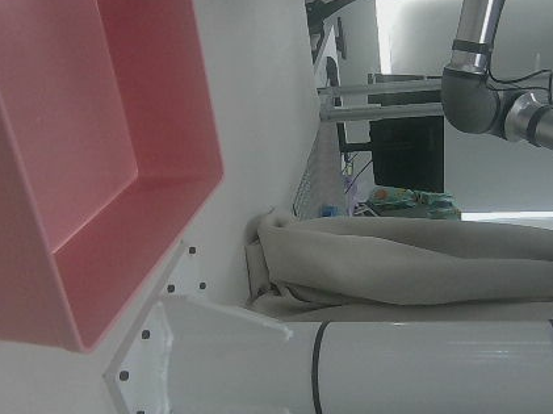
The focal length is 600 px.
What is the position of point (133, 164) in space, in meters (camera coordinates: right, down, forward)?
(-0.160, -0.047, 0.689)

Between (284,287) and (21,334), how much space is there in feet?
2.278

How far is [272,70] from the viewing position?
52.12 inches

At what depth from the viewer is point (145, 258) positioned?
1.698 feet

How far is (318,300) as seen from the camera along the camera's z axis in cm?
108.7

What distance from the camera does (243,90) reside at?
1.114 meters

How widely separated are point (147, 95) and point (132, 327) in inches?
9.97

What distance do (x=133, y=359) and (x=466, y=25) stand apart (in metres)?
0.964

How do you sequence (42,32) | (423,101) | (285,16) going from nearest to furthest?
(42,32), (285,16), (423,101)

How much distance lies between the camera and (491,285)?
1018 mm

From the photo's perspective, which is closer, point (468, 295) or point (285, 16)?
point (468, 295)

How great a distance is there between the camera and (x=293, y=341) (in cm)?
69.9

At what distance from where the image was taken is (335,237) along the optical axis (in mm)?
1043

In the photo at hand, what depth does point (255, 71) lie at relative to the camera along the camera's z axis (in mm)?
1186

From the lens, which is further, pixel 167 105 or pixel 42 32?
pixel 167 105

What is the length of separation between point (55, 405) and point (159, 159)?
27.5 centimetres

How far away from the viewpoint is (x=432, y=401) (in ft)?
2.101

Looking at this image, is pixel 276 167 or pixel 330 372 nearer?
pixel 330 372

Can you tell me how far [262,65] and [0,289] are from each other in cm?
92.0

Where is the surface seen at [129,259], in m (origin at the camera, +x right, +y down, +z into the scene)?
(-0.124, 0.044, 0.519)

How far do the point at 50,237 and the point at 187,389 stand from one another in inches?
10.57

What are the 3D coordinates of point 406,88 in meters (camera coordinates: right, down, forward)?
(0.446, -0.406, 2.050)

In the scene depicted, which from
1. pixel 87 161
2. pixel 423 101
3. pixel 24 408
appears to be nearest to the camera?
pixel 24 408
